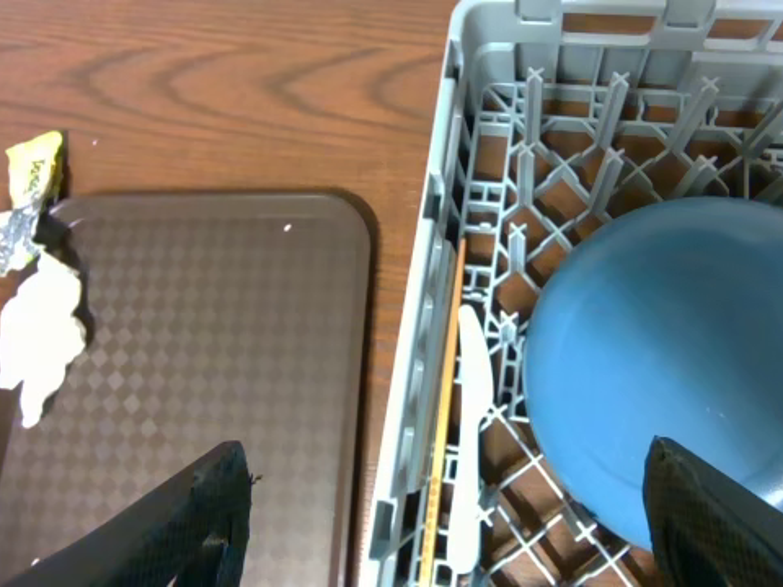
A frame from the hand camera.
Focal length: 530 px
[INFO] lateral gap from the fingertips to the dark brown serving tray at (x=229, y=286): Left by 18 centimetres
[INFO] end effector tip to the blue plate at (x=725, y=333) distance: 19 centimetres
[INFO] forward gap from the fingertips along the tool axis to the dark brown serving tray at (x=229, y=286): 31 centimetres
